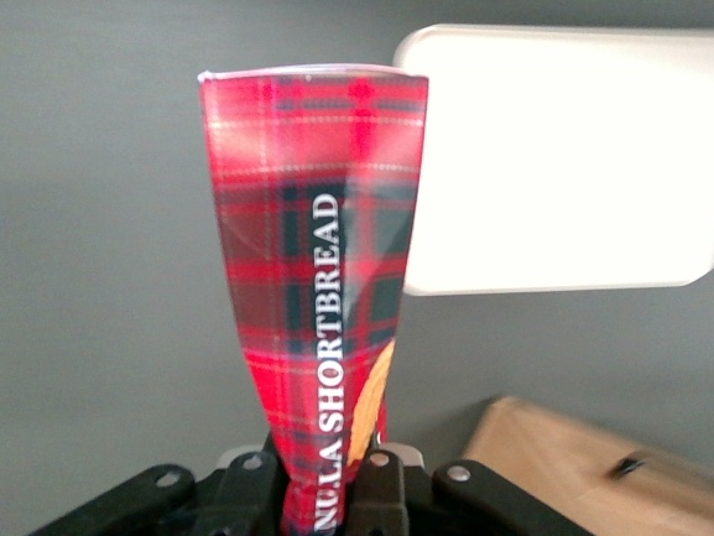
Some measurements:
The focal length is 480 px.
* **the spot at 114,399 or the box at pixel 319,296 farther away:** The spot at 114,399.
